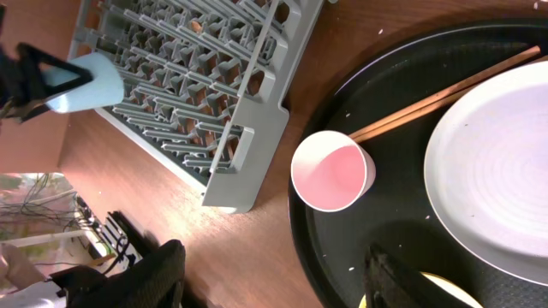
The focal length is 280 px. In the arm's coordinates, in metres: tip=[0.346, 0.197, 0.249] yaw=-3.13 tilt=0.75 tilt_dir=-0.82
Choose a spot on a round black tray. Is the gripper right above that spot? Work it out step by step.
Round black tray: at (390, 218)
Spot straight below the gripper: (393, 203)
Offset right in the image ≈ -0.004 m
Offset up in the image ≈ -0.017 m
Image right, in the arm's axes = (cos(yaw), sin(yaw)) = (cos(-3.13), sin(-3.13)) = (-1.000, -0.012)
Image up, in the arm's axes = (-sin(yaw), cos(yaw)) = (0.012, -1.000)
Move = offset right × image right + offset up × image up = -0.004 × (-1.000, -0.012) + (-0.017) × (0.012, -1.000) = (0.004, 0.017) m
Target = tip + move = (0.346, 0.197) + (0.004, 0.017) = (0.350, 0.214) m
Distance to move = √(0.004² + 0.017²) = 0.017 m
Lined up (within 0.02 m)? 0.017 < 0.02, so yes
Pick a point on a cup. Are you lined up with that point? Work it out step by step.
Cup: at (334, 174)
Spot straight below the gripper: (393, 203)
Offset right in the image ≈ -0.055 m
Offset up in the image ≈ 0.033 m
Image right, in the arm's axes = (cos(yaw), sin(yaw)) = (cos(-3.13), sin(-3.13)) = (-1.000, -0.012)
Image up, in the arm's axes = (-sin(yaw), cos(yaw)) = (0.012, -1.000)
Move = offset right × image right + offset up × image up = -0.055 × (-1.000, -0.012) + 0.033 × (0.012, -1.000) = (0.055, -0.032) m
Target = tip + move = (0.346, 0.197) + (0.055, -0.032) = (0.401, 0.165) m
Distance to move = √(0.055² + (-0.032)²) = 0.064 m
Lined up (within 0.02 m)? 0.064 ≥ 0.02, so no
